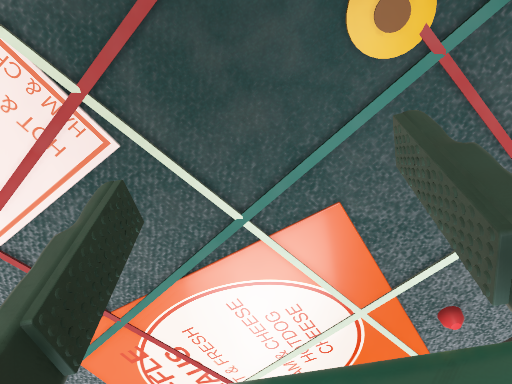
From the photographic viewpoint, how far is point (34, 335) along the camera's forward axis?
3.58 inches

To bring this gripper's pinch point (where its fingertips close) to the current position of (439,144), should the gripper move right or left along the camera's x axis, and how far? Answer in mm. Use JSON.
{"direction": "right", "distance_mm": 52}

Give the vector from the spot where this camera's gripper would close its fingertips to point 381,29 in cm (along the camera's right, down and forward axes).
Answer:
(9.1, -11.1, 12.6)

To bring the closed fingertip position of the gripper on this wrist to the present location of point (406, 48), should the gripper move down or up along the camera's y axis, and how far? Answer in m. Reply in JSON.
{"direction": "up", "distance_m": 0.101}

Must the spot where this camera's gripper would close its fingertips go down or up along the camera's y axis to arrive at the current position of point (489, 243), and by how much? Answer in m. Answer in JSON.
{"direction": "down", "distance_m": 0.018}

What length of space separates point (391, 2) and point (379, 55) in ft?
0.120

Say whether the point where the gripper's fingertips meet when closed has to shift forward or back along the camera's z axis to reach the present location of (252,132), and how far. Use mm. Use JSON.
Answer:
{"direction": "forward", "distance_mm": 176}

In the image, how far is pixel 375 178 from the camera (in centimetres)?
34.5

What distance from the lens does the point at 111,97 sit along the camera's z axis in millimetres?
307

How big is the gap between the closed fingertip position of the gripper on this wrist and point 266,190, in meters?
0.207

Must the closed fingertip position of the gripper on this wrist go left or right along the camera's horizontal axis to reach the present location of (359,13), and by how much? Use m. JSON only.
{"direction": "right", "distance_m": 0.074}

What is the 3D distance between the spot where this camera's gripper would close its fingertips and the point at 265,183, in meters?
0.202

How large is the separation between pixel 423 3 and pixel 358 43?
1.97 inches

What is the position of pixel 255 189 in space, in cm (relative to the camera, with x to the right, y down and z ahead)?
(0.0, -0.2, 35.2)

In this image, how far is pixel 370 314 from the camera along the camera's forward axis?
1.430 feet

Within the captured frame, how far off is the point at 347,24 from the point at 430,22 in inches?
2.38

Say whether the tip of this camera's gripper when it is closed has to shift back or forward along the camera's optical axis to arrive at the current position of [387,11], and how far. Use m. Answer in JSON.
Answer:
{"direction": "forward", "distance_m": 0.120}

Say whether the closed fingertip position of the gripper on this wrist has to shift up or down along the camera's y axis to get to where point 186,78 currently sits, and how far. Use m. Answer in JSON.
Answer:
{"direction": "up", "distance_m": 0.084}

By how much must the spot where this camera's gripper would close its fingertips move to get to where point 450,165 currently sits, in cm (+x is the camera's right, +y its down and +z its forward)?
(5.0, 0.0, -4.8)

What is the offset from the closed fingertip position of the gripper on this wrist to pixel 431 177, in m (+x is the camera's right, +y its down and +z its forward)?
(0.049, 0.003, -0.041)
